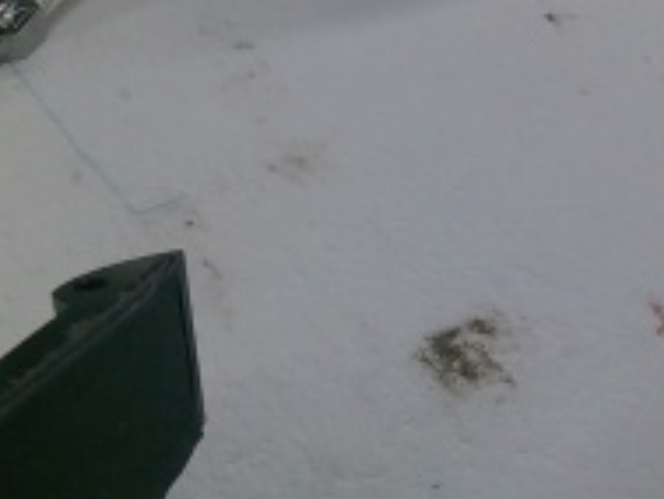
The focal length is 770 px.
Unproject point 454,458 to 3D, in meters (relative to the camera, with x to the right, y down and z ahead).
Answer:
(0.027, 0.045, 0.162)

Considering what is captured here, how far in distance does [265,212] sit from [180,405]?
0.11 metres

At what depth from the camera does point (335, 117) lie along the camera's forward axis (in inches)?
9.07

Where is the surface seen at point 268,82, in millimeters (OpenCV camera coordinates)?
(-18, -50, 238)

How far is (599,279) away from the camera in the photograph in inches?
7.72

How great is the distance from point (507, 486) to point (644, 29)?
0.656ft

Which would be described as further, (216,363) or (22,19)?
(22,19)

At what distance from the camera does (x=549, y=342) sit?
18.2cm

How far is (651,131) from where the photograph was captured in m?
0.24

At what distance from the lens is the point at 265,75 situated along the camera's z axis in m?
0.24

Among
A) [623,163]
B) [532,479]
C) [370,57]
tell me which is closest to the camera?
[532,479]

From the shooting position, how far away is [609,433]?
0.546ft

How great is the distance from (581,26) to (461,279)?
0.449 ft

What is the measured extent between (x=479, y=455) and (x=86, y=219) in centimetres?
11.0

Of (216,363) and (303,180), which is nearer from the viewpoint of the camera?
(216,363)

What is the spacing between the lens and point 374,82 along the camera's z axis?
0.24 meters

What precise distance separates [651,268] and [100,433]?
16.4 cm

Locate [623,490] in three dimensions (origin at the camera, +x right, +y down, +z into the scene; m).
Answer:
(0.063, 0.053, 0.158)

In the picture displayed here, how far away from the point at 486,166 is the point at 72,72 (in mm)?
122

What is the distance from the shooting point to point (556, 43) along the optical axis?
26.7 cm

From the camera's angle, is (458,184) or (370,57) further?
(370,57)

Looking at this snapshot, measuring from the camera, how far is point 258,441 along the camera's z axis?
16.3 cm

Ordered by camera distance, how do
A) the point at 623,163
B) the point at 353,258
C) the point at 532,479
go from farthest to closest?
the point at 623,163
the point at 353,258
the point at 532,479
